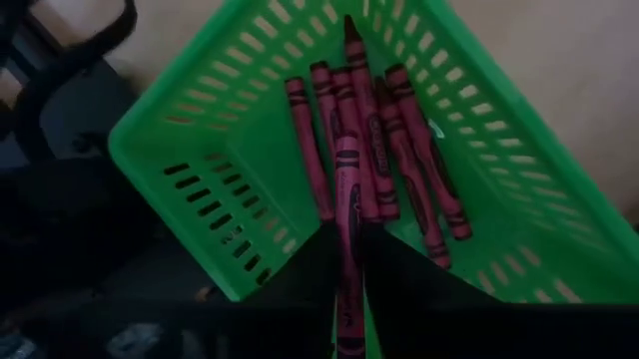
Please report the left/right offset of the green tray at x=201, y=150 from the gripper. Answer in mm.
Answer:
66 mm to the left
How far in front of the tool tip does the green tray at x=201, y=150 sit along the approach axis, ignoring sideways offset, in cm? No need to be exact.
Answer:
~5 cm
